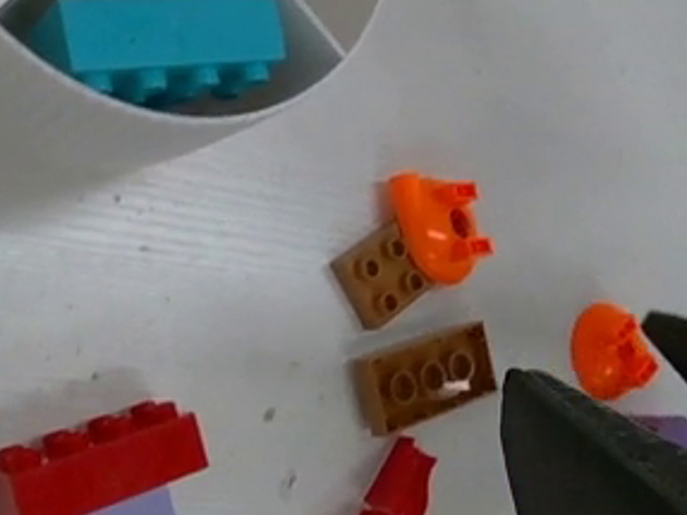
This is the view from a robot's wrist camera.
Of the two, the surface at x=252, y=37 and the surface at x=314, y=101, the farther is the surface at x=314, y=101.
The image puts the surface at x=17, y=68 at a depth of twenty-two centimetres.
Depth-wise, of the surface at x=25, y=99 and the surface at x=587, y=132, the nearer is the surface at x=25, y=99.
